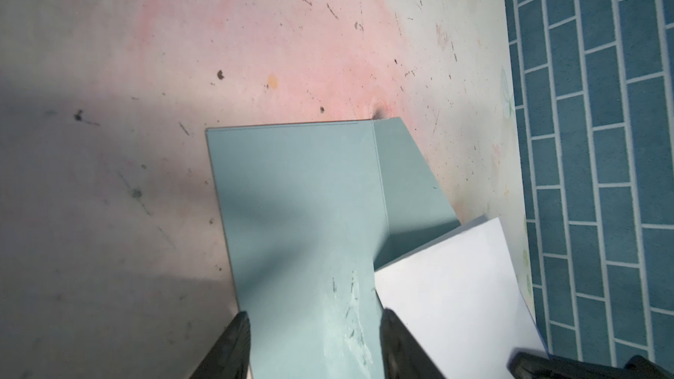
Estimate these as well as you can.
> Of the envelope @ column 293, row 202 or the folded white letter @ column 448, row 299, which one would someone be wrong to call the one on the left in this photo?
the folded white letter
> After img = np.fliplr(img), which side of the folded white letter @ column 448, row 299 is the envelope @ column 293, row 202 on, left or right?
right
